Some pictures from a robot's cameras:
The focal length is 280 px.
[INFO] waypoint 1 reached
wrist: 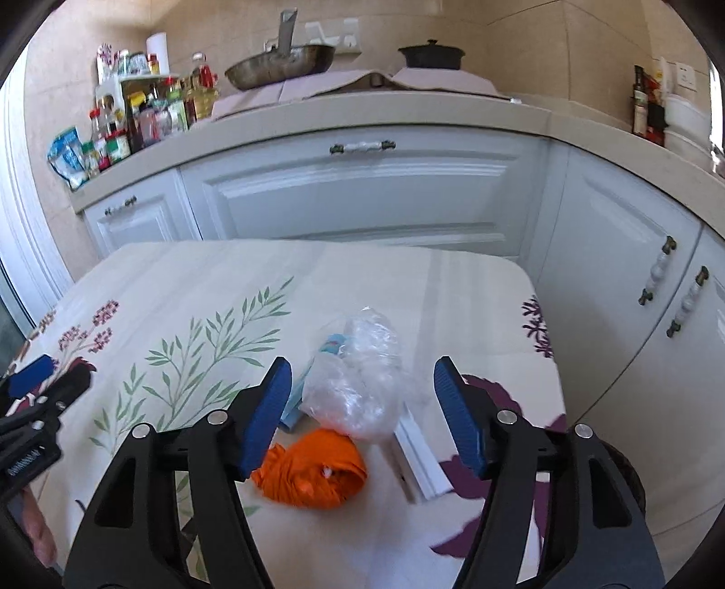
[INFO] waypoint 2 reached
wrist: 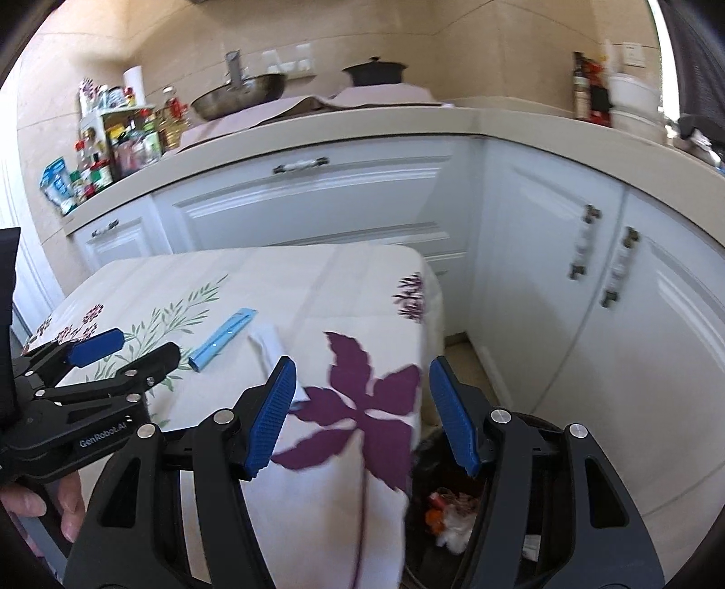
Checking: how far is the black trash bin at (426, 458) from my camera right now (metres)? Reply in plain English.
Around 0.303 m.
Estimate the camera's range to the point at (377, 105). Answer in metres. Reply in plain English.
Depth: 0.506 m.
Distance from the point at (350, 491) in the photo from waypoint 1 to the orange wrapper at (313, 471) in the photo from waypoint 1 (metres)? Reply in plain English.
It comes to 0.025 m.
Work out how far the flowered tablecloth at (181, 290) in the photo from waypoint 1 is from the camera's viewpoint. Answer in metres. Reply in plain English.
0.281 m.
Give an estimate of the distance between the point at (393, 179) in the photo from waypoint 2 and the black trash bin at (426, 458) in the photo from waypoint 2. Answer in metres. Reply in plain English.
roughly 0.540 m
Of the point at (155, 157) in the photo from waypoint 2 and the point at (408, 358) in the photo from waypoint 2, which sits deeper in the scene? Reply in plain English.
It would be the point at (155, 157) in the photo from waypoint 2.
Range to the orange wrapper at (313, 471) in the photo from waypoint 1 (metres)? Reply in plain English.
That's 0.099 m.
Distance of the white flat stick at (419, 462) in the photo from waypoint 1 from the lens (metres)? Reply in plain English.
It's 0.123 m away.
